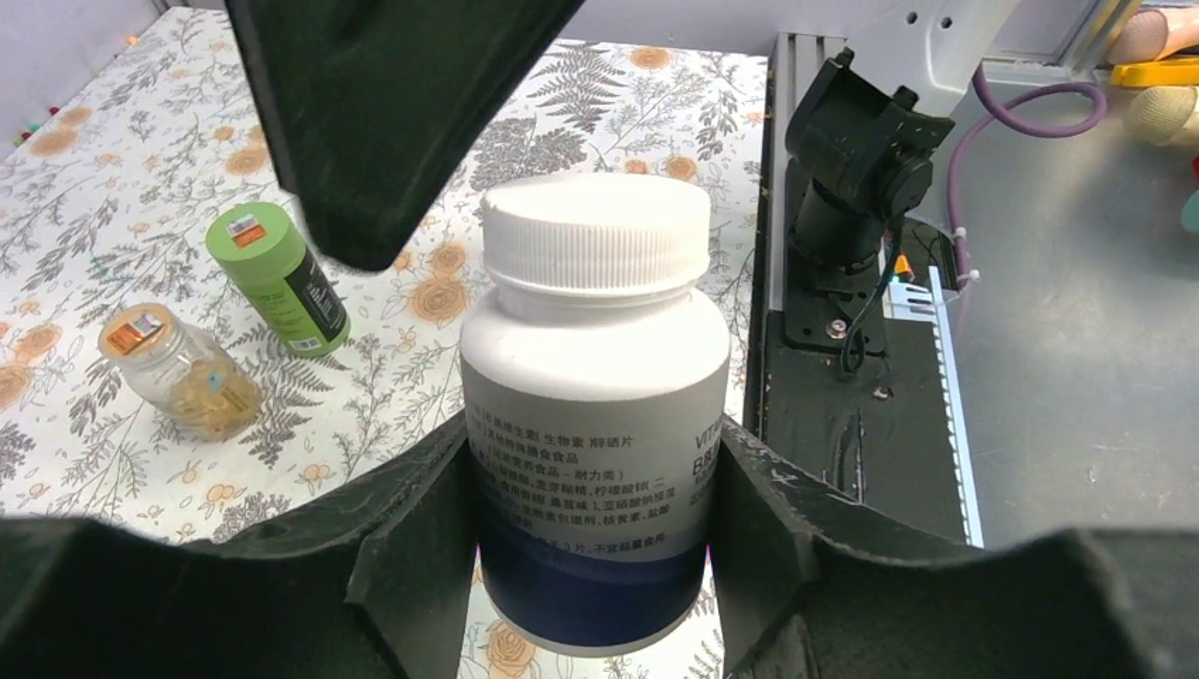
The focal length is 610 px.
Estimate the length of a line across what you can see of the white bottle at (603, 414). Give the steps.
Real size ≈ 4.5 cm
Endpoints: (464, 406), (721, 422)
Apparent size = sqrt((721 - 464)^2 + (422 - 406)^2) = 257 px
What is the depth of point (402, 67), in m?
0.09
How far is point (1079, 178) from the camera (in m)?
0.52
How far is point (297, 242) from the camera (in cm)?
37.7
